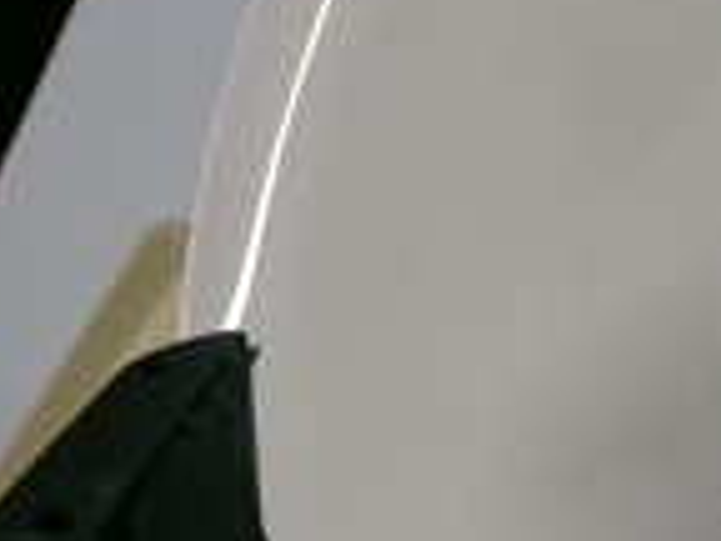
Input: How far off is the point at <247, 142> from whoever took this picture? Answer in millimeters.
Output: 252 millimeters
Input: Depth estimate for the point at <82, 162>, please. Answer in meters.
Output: 0.479 meters
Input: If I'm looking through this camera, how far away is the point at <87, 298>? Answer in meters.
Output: 0.424 meters
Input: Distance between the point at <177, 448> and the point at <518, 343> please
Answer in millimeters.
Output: 84 millimeters
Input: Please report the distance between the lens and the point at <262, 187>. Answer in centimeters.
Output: 24.8 centimeters
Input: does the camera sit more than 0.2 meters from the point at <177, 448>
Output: no
